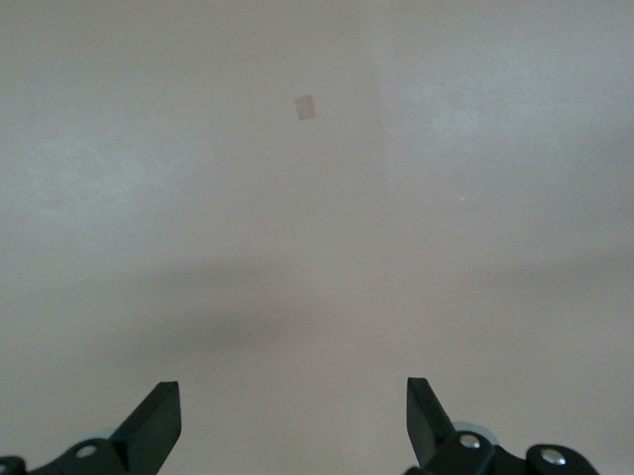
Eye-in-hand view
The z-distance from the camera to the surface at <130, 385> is 0.584 metres.
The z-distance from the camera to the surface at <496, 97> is 0.501 metres.
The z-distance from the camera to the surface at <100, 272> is 0.559 metres.
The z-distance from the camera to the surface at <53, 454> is 0.606 metres.
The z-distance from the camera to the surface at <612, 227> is 0.519 metres.
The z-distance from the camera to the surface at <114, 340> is 0.574 metres.
